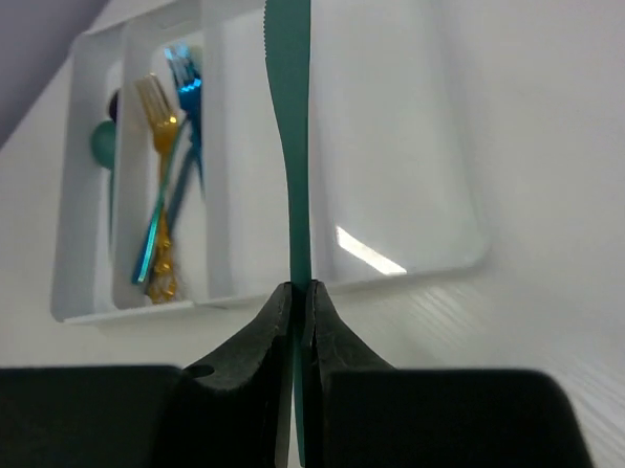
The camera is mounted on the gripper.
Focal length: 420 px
- what's the real distance pixel (415, 182) to pixel (485, 53)
I need it in mm.
- 104 millimetres.
- Is pixel (242, 230) out past 100 millimetres from the camera? Yes or no?
- Yes.
- From the camera, how far is pixel (426, 126)? I need it in mm.
- 289 millimetres.
- Between pixel (242, 230) and pixel (594, 18), what's the distance? I need it in mm.
- 281 millimetres.
- From the camera, how far is pixel (415, 182)? I need it in mm.
- 282 millimetres.
